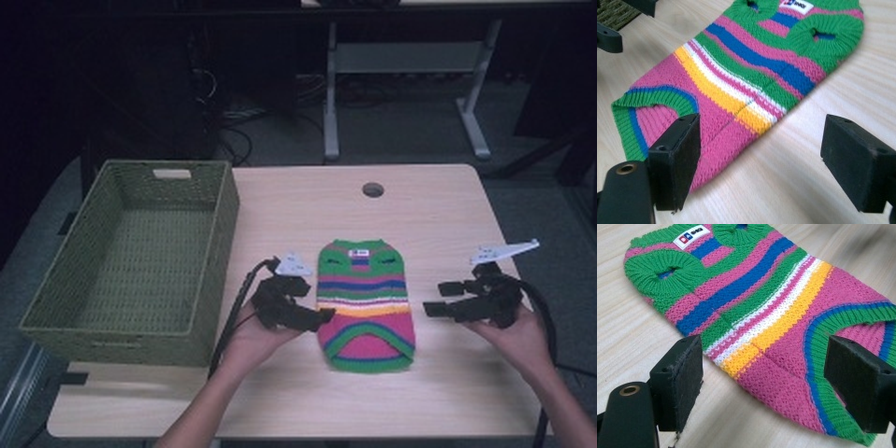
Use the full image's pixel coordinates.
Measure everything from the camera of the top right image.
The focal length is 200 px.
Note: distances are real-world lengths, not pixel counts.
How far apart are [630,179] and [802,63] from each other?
6.11 inches

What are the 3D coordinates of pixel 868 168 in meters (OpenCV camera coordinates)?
(0.040, 0.019, 0.068)

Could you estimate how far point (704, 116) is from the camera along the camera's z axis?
18.3 centimetres

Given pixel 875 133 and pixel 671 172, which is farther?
pixel 875 133

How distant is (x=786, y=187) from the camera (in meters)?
0.142

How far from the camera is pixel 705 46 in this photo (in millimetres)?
236

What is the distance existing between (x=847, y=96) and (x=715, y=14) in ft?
0.686

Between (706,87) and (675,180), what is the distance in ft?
0.479

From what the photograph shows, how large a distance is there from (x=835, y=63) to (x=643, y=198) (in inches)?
6.69

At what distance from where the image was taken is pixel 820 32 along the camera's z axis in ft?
0.643

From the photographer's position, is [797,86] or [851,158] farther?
[797,86]

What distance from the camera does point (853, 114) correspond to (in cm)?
15.2

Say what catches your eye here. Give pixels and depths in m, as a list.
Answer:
- sweater (754, 70): 0.191 m

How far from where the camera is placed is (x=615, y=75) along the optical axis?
284 millimetres

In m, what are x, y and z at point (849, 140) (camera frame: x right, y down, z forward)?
(0.039, 0.011, 0.079)

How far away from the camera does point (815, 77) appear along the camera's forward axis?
17.0 centimetres

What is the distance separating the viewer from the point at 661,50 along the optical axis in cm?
27.7
